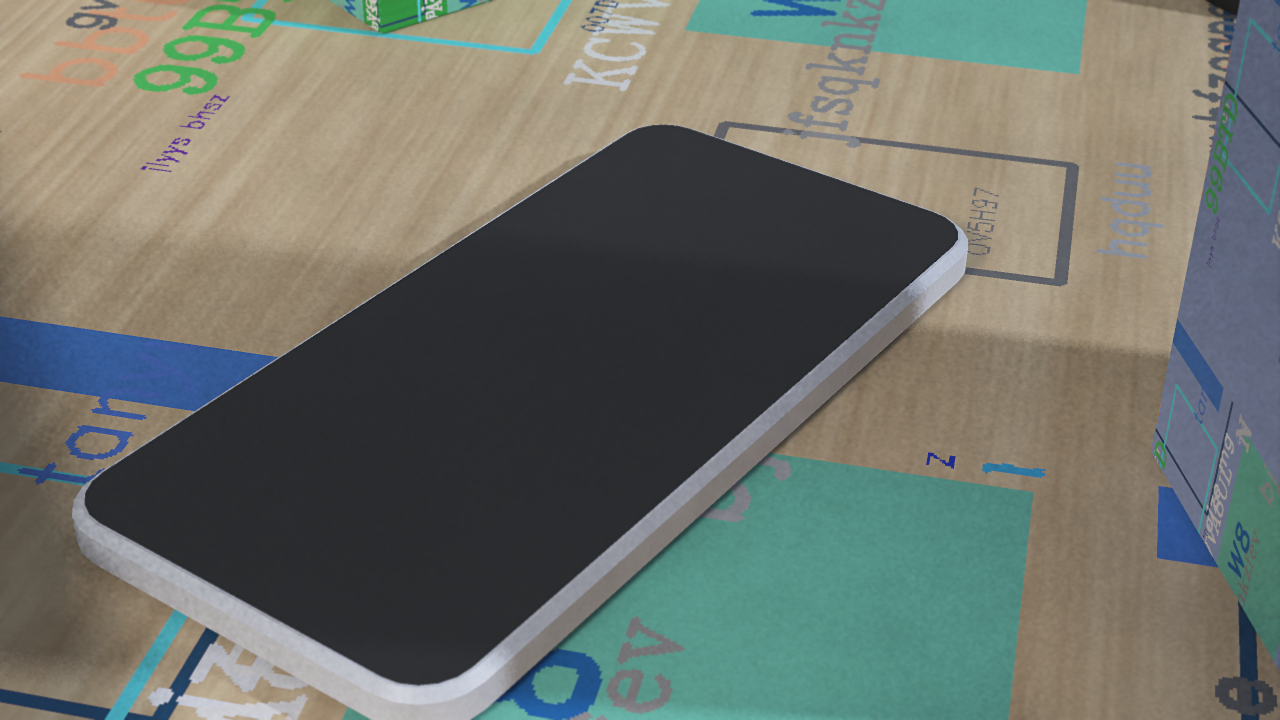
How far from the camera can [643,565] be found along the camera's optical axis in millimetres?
295

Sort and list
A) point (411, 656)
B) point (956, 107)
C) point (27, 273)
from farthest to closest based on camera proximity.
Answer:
point (956, 107), point (27, 273), point (411, 656)

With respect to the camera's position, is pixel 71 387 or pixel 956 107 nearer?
pixel 71 387

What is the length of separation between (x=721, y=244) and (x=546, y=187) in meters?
0.04

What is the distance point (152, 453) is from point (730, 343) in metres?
0.10

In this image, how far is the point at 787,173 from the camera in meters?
0.38

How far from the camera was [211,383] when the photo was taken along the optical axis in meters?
0.34

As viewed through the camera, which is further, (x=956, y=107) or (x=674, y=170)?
(x=956, y=107)

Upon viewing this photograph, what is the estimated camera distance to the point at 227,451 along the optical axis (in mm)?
306

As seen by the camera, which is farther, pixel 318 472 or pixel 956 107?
pixel 956 107

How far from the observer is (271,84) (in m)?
0.43

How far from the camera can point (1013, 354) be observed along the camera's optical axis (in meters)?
0.35

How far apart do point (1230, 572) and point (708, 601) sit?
7.7cm

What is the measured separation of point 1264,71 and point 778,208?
115 mm

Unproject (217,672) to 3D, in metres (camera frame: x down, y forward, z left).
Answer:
(0.043, 0.278, 0.059)

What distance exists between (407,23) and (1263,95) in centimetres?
22.7

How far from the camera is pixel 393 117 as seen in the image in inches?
16.32

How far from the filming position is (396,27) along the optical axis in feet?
1.47

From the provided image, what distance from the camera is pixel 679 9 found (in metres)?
0.46

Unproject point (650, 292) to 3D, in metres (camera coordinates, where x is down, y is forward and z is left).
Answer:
(-0.012, 0.345, -0.002)

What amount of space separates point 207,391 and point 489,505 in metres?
0.06

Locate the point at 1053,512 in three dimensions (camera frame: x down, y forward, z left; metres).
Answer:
(0.024, 0.310, -0.064)

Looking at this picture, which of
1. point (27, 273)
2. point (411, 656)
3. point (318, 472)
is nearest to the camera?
point (411, 656)
